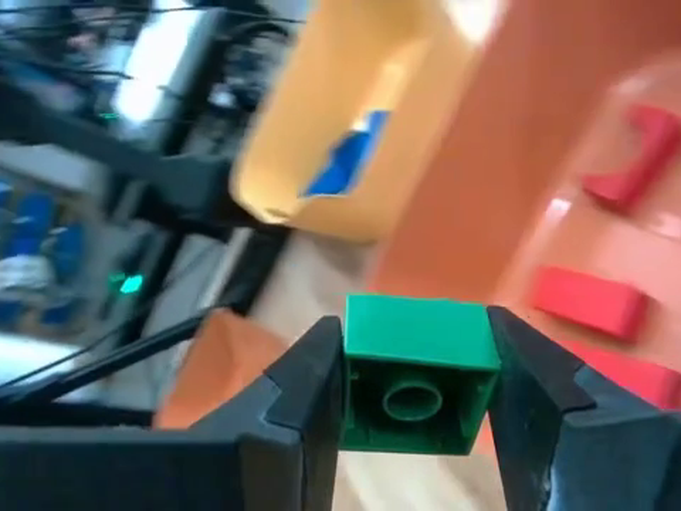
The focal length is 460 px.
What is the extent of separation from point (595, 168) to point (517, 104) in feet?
0.248

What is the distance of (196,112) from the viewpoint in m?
0.928

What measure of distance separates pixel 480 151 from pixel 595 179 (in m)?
0.075

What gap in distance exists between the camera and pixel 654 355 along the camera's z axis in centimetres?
25.7

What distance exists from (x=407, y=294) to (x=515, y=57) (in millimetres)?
169

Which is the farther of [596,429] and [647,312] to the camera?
[647,312]

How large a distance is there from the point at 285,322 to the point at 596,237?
0.387 meters

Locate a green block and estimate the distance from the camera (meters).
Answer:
[419, 372], 0.094 meters

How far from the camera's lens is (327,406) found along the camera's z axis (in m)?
0.079

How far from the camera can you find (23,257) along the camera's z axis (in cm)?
390.0

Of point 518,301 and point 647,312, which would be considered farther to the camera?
point 518,301

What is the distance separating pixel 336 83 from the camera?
56.3 centimetres

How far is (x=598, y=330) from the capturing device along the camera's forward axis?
0.269 m

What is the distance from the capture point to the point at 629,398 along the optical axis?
0.210ft

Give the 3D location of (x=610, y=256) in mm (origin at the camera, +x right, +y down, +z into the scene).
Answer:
(177, 1, 294)

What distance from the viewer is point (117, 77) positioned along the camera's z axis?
105.2 cm

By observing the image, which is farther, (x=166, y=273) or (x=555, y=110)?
(x=166, y=273)

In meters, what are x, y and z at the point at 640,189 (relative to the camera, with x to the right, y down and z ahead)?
(0.188, -0.041, 0.282)
